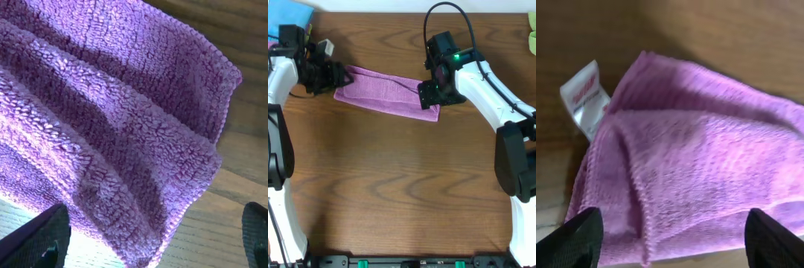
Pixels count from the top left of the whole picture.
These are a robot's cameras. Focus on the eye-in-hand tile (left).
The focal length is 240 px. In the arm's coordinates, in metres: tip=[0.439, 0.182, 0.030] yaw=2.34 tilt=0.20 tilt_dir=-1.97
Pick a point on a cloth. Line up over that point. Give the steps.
Cloth: at (66, 112)
Where the gripper would land: (154, 203)
Gap right in the image ≈ -0.040 m
Gap up in the image ≈ 0.040 m
Image right, in the arm's axes = (cos(yaw), sin(yaw)) = (cos(2.34), sin(2.34)) = (-0.696, 0.718)
Image up, in the arm's axes = (-sin(yaw), cos(yaw)) = (-0.718, -0.696)
Move = gap right * image right + gap up * image up = -0.040 * (-0.696, 0.718) + 0.040 * (-0.718, -0.696) = (-0.001, -0.057) m
Goal = tip + move = (0.439, 0.182) + (-0.001, -0.057) = (0.438, 0.125) m
Distance to move = sqrt((-0.001)^2 + (-0.057)^2) = 0.057 m
Lined up before the move (within 0.02 m)? 0.057 >= 0.02, so no
